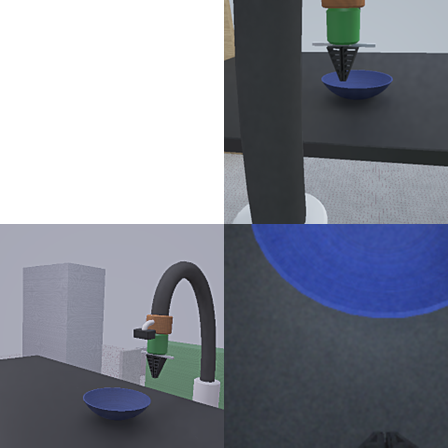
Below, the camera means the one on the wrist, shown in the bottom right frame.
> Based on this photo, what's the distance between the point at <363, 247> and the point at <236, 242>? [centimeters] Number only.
10.1
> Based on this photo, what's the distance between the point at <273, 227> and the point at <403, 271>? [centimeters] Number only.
9.1
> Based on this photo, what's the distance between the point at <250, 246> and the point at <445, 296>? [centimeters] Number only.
14.7
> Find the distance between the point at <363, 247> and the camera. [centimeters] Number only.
18.1
